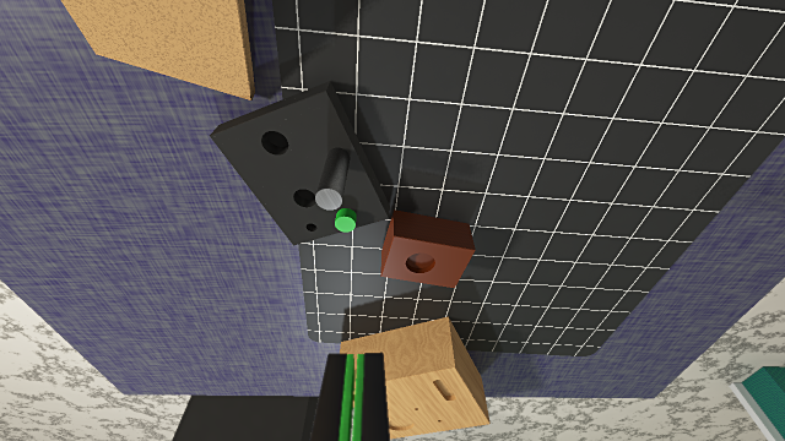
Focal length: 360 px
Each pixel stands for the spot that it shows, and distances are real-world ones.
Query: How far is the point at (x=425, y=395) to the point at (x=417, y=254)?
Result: 19cm.
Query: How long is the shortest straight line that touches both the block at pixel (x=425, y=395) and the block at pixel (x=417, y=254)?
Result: 9cm.
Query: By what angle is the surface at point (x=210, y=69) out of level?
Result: 29 deg.
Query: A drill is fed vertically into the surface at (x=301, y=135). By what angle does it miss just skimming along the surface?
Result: 90 deg.
